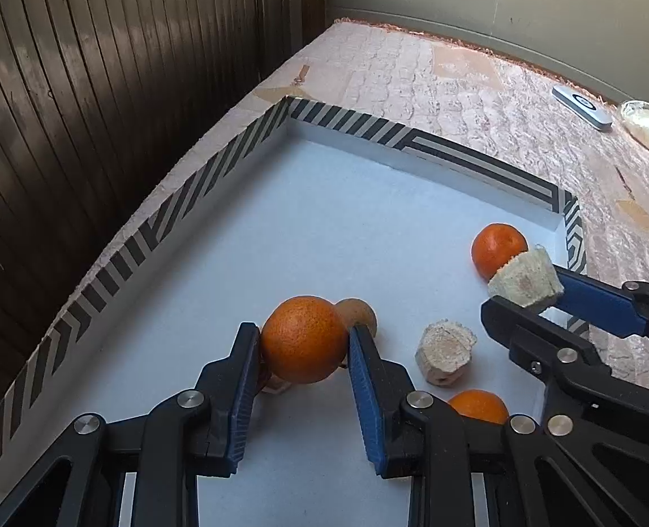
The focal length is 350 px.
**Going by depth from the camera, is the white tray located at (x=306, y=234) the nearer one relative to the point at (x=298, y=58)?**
Yep

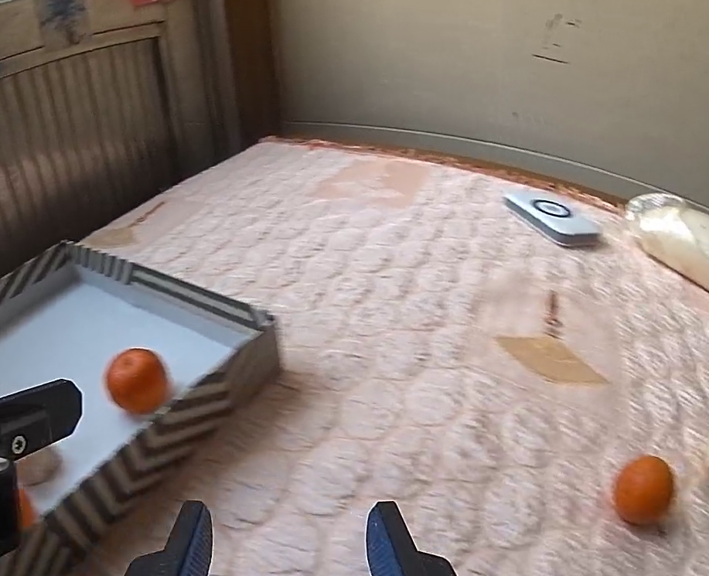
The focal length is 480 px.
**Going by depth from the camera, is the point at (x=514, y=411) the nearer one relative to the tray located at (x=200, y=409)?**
Nope

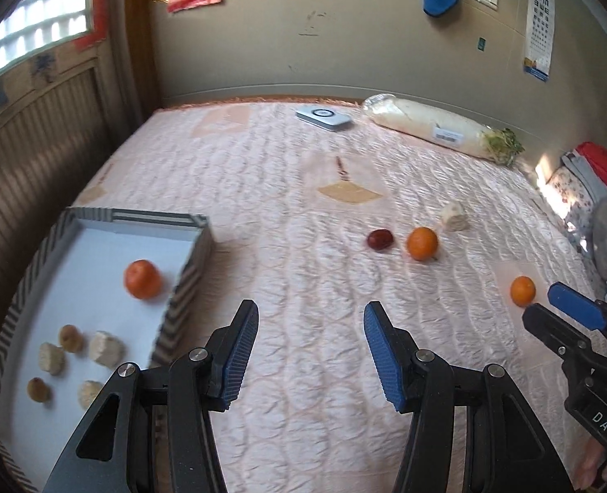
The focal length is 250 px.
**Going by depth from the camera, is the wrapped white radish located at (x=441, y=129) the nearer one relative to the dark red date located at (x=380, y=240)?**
Nope

